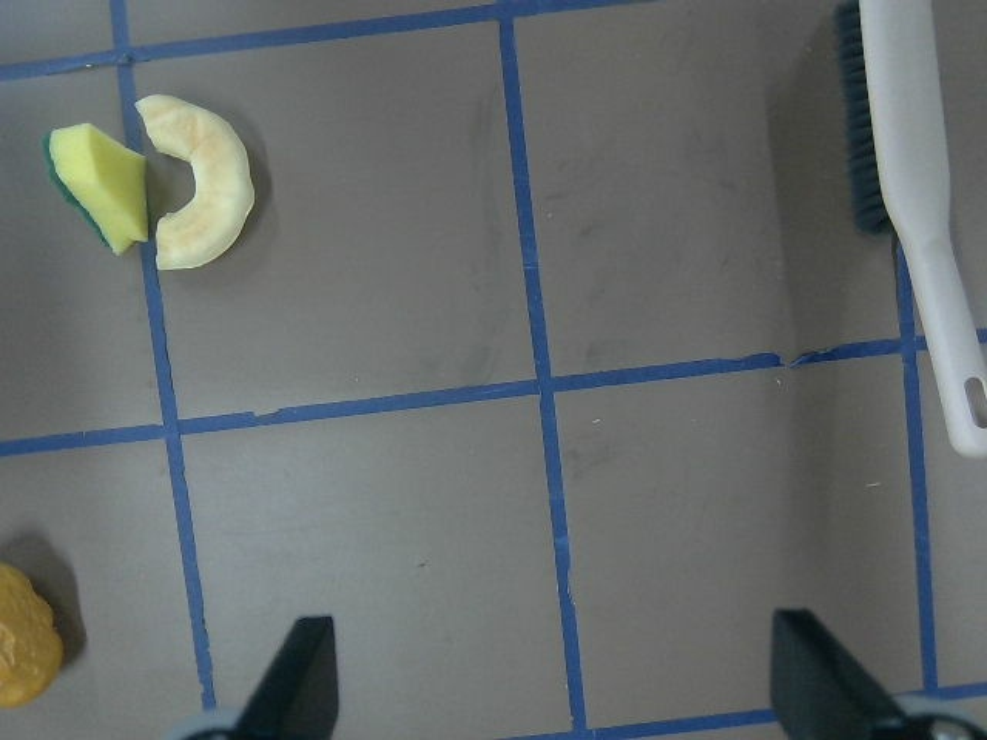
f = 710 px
Find: distance between gripper tips and the handle.
Answer: approx. 339 millimeters
